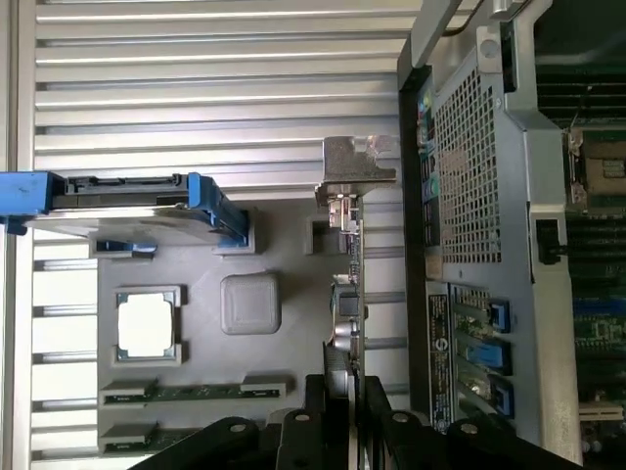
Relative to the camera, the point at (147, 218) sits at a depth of 189 millimeters.
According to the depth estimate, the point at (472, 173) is 225 millimeters from the camera.
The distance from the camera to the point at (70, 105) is 341 millimeters.
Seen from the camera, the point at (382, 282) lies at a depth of 336 millimeters.
